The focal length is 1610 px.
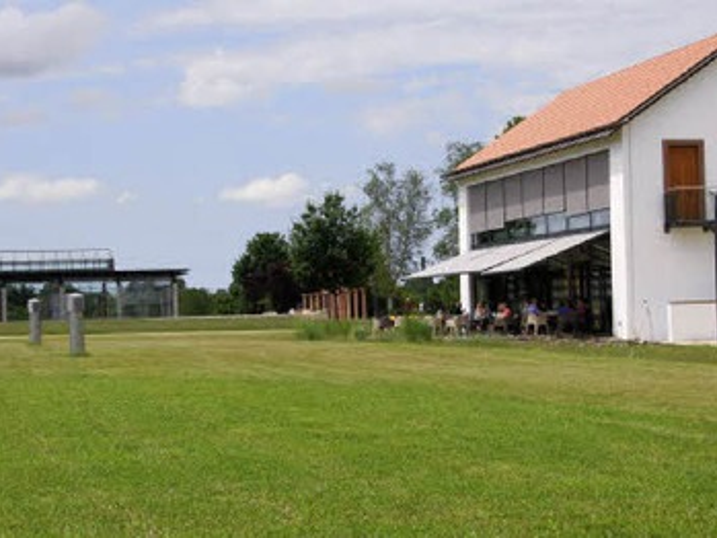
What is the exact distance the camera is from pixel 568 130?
4344cm

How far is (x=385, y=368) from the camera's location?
25485 millimetres

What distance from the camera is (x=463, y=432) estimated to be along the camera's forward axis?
523 inches

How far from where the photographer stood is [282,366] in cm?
2639

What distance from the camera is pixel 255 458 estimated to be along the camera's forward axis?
1164 centimetres

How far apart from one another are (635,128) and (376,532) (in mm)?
32658

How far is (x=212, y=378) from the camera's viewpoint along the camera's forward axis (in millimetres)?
22217

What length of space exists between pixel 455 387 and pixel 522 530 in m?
11.5

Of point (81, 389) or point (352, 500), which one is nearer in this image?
point (352, 500)

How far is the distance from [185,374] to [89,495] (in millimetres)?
13833

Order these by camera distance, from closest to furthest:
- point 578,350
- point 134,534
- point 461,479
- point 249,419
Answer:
point 134,534 → point 461,479 → point 249,419 → point 578,350

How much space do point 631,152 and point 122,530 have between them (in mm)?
32534

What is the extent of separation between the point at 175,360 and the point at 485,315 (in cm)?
1809

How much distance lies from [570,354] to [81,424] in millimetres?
16836

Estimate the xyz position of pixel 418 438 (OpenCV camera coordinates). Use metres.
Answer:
(0.48, 1.35, 12.85)

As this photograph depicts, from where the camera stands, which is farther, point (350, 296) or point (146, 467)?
point (350, 296)

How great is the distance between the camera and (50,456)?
477 inches

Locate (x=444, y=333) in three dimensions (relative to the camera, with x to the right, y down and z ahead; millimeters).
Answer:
(2357, 1768, 44002)

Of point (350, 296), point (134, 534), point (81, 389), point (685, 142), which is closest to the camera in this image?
point (134, 534)

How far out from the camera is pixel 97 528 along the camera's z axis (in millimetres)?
8671

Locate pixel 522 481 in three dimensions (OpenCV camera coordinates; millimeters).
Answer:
(1035, 1339, 10149)

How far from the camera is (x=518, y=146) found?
46909 millimetres

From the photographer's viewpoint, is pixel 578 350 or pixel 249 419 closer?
pixel 249 419
